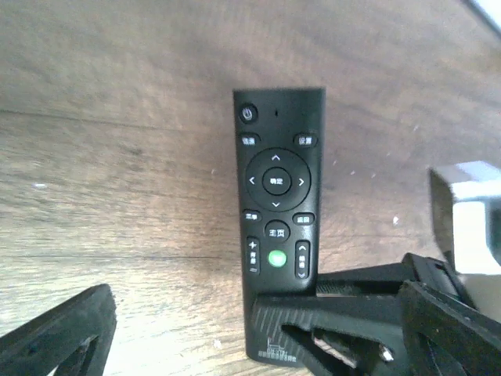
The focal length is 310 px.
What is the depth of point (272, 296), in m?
0.157
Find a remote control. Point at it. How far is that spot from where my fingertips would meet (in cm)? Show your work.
Where the fingertips would meet: pixel (255, 302), depth ≈ 9.5 cm
Remote control: pixel (279, 121), depth ≈ 12.8 cm
Ahead = object depth - fingertip depth = 12.8 - 9.5 = 3.3 cm
Right of the fingertips ≈ 1.0 cm
Down from the fingertips ≈ -6.3 cm
Straight-line distance = √(ahead² + right² + down²) = √(3.3² + 1.0² + (-6.3)²) = 7.2 cm
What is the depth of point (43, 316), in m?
0.073
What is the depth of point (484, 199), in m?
0.115
